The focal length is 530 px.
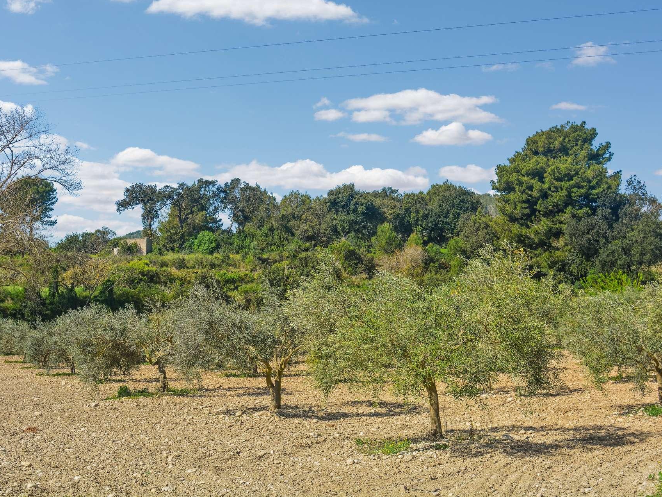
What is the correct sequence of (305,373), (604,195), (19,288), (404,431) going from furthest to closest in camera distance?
1. (604,195)
2. (19,288)
3. (305,373)
4. (404,431)

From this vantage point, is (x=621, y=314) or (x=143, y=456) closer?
(x=143, y=456)

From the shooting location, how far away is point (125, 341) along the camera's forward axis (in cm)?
1863

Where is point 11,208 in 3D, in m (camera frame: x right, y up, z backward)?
(-15.07, 1.87, -24.87)

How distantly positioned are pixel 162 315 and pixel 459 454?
12.2m

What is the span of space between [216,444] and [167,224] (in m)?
53.8

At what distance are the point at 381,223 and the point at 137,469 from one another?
183 ft

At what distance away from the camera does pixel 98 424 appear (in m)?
14.4

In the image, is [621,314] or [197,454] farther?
[621,314]

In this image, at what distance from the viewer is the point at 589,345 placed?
16.0 m

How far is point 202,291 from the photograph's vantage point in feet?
64.2

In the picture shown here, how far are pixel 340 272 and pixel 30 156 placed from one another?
24.0m

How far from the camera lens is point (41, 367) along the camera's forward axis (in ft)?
87.2

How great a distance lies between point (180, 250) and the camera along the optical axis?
60.7 m

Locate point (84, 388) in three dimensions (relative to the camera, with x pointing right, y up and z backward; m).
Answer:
(-9.52, -5.38, -20.37)

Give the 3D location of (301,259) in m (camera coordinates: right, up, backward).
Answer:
(-2.69, -1.00, -47.88)

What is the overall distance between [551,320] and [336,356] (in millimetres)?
6760

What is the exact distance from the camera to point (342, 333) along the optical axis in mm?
12792

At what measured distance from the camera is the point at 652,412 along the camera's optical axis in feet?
49.6

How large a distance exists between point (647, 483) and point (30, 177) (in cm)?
2749

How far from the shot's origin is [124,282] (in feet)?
145

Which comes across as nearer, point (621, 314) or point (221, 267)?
point (621, 314)

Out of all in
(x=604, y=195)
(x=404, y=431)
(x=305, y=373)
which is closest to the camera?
(x=404, y=431)
